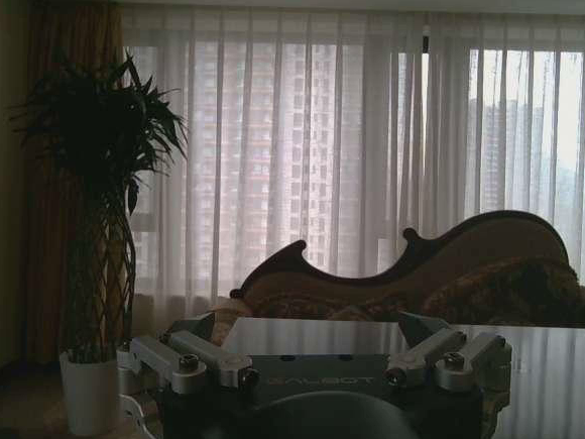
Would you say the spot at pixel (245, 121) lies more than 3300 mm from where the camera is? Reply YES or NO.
NO

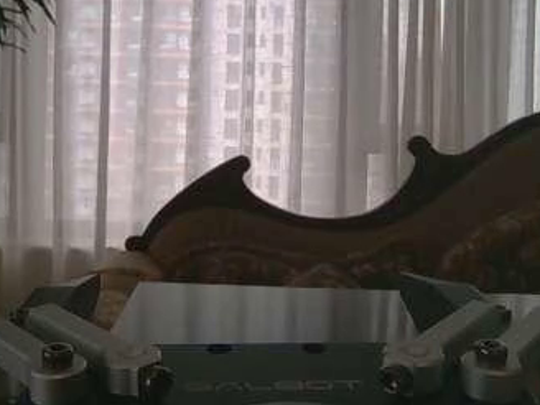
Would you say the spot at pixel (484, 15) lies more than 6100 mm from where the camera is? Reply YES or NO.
NO

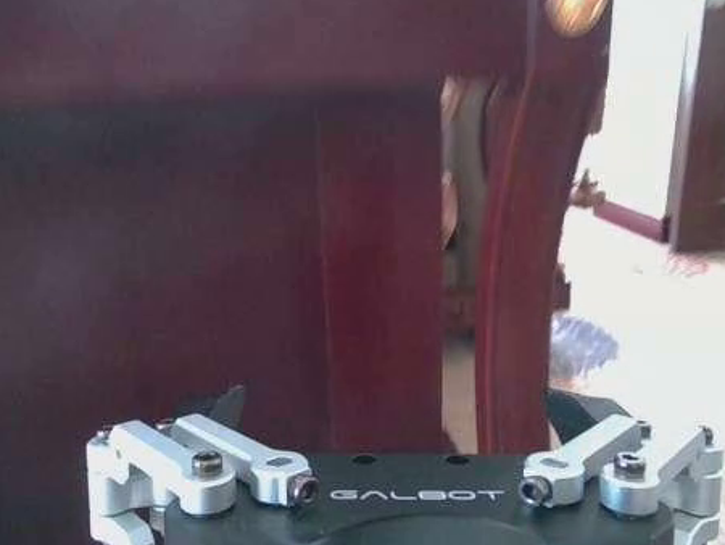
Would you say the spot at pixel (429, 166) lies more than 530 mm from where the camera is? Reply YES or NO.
YES

